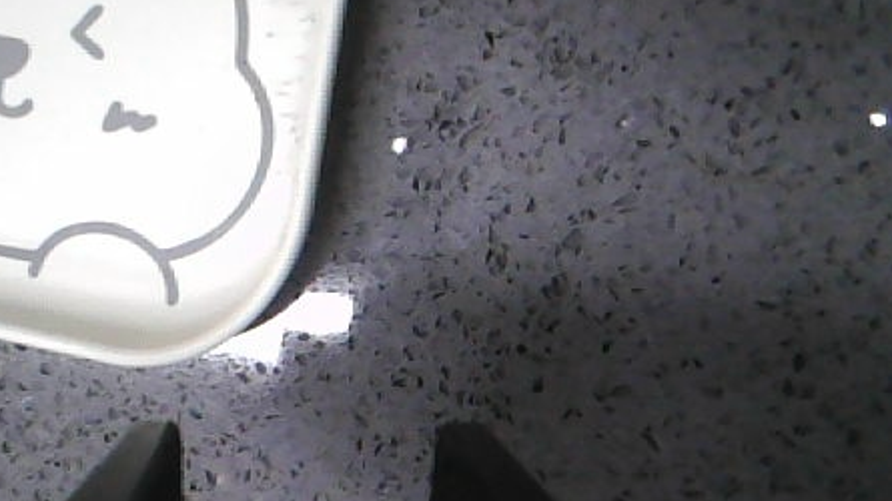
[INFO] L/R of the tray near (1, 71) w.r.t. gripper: left
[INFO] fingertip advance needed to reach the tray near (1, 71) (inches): 3.7
